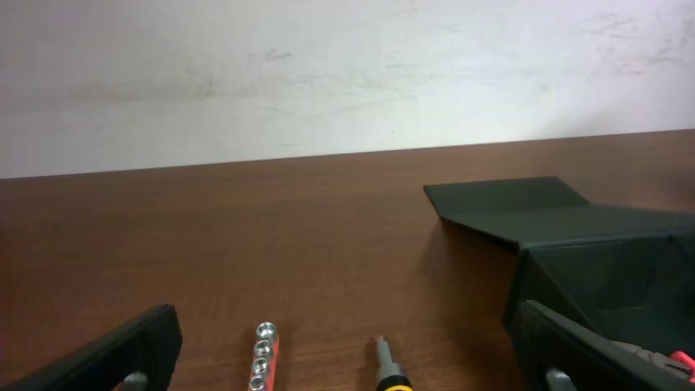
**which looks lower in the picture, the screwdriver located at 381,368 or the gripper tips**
In the picture, the screwdriver located at 381,368 appears lower than the gripper tips.

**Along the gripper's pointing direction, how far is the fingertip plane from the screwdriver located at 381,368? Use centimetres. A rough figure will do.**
The screwdriver located at 381,368 is 10 cm ahead.

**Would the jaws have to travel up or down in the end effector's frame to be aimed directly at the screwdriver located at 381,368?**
Move down.

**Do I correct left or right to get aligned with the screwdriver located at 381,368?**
It's right for the screwdriver located at 381,368.

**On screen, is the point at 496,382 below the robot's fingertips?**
Yes.

